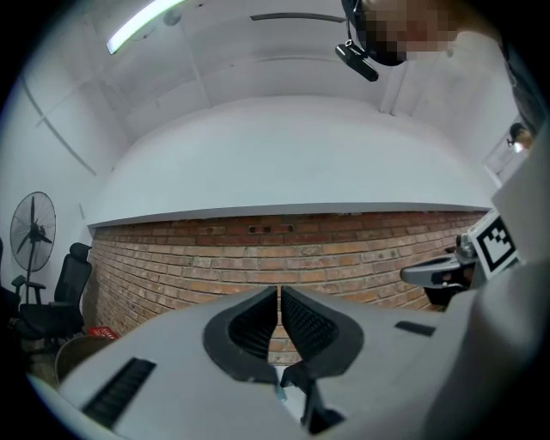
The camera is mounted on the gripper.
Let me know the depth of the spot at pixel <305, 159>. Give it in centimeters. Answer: 64.8
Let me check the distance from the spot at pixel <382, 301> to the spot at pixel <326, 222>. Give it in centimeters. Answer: 47.3
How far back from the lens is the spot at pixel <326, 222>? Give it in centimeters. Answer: 63.0
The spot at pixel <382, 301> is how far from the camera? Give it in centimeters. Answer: 43.2
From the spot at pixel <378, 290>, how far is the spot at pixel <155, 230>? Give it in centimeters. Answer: 133.7
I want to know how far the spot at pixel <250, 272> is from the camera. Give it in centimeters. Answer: 55.5
